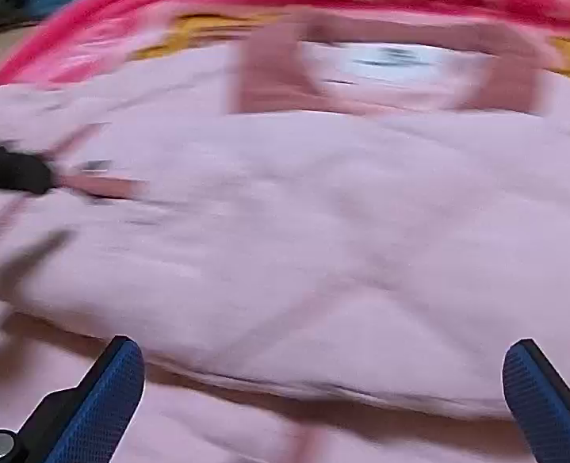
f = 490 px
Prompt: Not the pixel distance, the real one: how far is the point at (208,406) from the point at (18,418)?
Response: 3.5 inches

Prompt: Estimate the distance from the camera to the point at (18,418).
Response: 7.1 inches

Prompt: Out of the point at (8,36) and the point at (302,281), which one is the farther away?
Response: the point at (8,36)

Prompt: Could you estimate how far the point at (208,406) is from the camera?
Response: 7.2 inches

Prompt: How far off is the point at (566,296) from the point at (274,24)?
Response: 12.4 inches

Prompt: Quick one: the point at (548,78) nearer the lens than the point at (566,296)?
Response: no

